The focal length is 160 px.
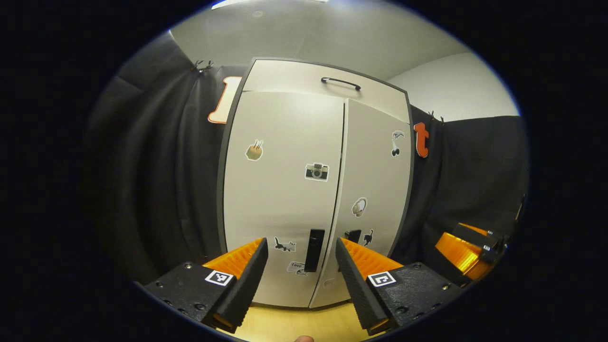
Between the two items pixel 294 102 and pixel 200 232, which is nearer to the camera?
pixel 294 102

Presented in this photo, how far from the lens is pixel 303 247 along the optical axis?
0.289m

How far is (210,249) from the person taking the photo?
559mm

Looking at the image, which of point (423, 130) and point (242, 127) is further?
point (423, 130)

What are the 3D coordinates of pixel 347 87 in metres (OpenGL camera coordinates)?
(0.113, 0.255, -0.332)

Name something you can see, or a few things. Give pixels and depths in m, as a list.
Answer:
- bar handle (343, 81): 0.319 m
- white shoe cabinet (316, 190): 0.291 m

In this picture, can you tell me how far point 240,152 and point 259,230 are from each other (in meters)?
0.185

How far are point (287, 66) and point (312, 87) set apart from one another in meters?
0.106

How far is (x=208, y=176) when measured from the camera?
22.53 inches

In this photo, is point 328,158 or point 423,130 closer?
point 328,158

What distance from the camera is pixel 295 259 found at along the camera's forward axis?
289mm

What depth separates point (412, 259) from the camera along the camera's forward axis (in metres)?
0.695

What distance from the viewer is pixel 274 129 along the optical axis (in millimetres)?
285

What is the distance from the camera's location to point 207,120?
55.0cm

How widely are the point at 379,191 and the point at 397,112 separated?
277mm

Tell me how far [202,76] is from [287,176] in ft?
2.652

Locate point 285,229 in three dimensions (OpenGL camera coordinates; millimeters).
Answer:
(-39, -130, -287)

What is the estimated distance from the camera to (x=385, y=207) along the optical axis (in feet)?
1.060
